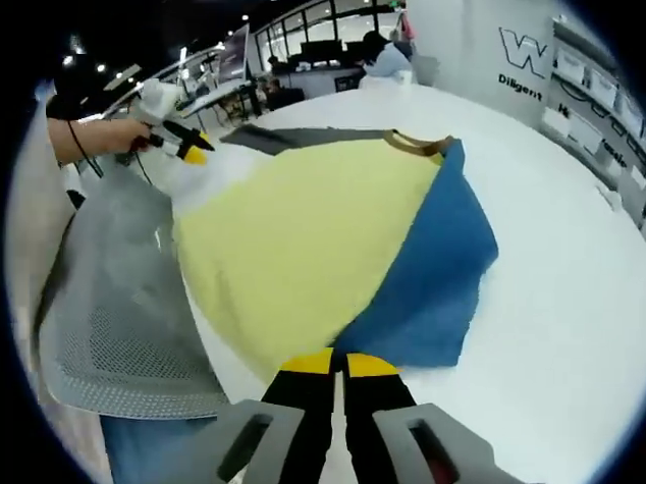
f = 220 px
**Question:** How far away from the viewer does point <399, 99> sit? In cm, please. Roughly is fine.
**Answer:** Around 59 centimetres.

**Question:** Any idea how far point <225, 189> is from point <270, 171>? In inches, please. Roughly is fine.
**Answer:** Around 3 inches.

